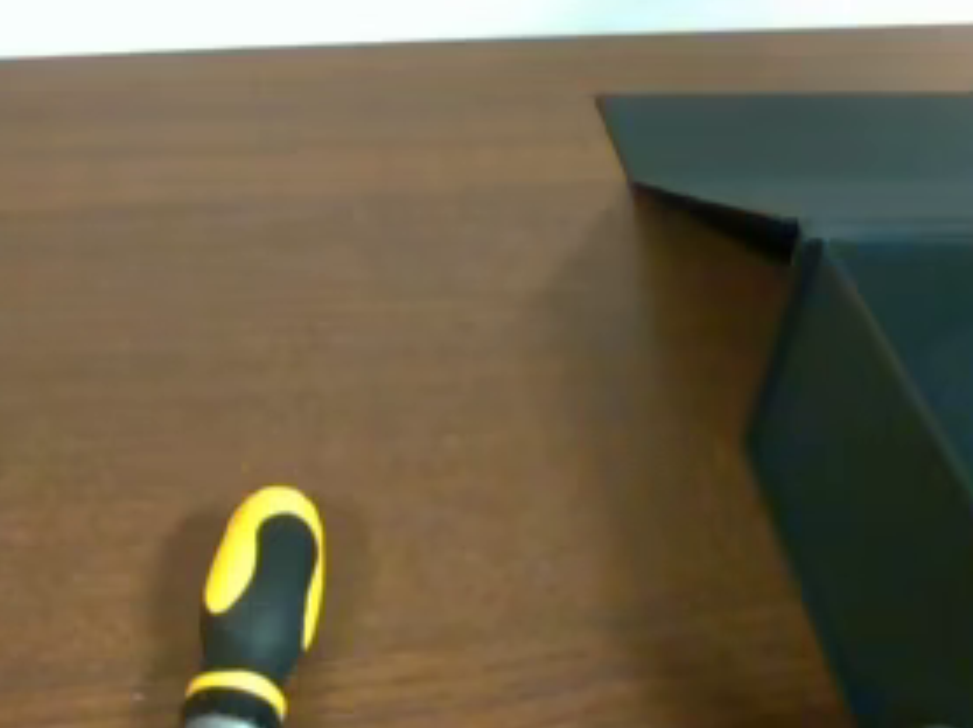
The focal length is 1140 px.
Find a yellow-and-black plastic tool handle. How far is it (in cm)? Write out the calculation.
Location: (264, 582)
Opposite edges: (204, 596), (317, 619)
Span in the image = √((317 − 204)² + (619 − 596)²) = 115 px
Real span ≈ 2.9 cm
Distance = focal length × real span / span in the image = 1140 × 2.9 / 115 = 28.7 cm
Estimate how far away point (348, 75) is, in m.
0.565
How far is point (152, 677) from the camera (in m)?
0.299
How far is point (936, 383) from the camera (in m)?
0.349
